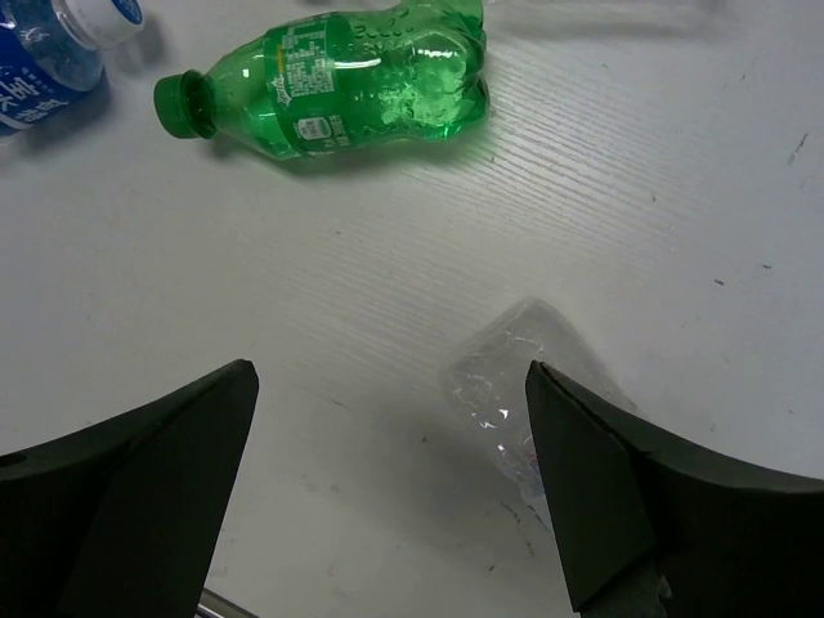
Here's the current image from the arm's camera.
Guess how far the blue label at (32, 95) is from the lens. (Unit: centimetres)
roughly 25.9cm
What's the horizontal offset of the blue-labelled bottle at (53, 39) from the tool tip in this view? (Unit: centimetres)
left 17.5cm
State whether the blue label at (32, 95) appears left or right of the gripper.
left
